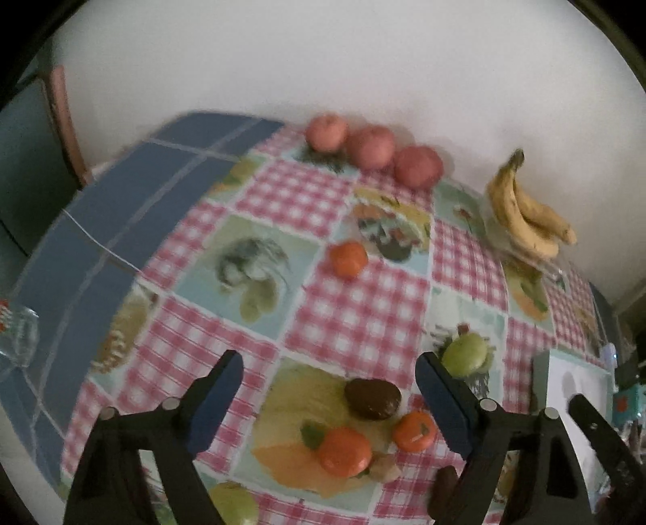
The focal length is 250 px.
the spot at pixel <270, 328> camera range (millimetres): 212
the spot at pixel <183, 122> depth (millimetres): 387
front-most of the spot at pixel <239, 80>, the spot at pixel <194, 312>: spot at pixel <194, 312>
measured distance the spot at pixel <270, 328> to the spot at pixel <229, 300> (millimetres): 48
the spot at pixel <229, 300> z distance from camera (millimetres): 218
